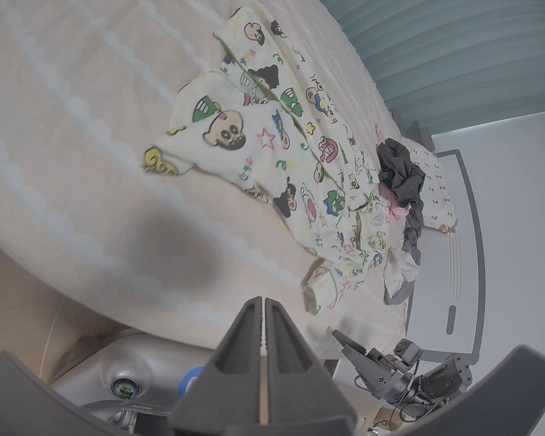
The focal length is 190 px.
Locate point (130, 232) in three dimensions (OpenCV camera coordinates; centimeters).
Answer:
(-11.4, 1.4, 12.6)

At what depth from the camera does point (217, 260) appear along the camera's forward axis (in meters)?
0.18

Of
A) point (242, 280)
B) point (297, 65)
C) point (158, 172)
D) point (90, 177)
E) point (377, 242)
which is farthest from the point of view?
point (377, 242)

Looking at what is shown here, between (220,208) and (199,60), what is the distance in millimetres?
184

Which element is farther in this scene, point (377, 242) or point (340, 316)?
point (377, 242)

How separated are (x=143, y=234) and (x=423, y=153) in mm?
1556

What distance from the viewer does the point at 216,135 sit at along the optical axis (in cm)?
15.0

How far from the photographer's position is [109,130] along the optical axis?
112 mm

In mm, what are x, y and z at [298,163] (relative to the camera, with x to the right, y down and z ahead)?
(39, -81, 269)

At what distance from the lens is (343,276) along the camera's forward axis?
0.29 m

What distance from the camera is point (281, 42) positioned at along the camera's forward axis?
0.753 ft

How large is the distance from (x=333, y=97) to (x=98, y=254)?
539 mm

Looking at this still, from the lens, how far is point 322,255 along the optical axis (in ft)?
0.91

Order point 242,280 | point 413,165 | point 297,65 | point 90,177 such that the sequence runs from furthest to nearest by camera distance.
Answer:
point 413,165 → point 297,65 → point 242,280 → point 90,177

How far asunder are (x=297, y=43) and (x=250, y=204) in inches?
16.65

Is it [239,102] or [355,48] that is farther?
[355,48]

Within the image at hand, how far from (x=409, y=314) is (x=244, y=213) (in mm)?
1188

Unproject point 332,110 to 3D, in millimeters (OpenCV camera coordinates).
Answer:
(135, -232, 359)

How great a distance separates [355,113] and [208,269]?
606mm

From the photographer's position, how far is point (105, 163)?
4.39 inches

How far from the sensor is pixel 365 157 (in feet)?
1.52

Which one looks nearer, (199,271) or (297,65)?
(199,271)

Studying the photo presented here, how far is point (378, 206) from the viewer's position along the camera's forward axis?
0.45 m
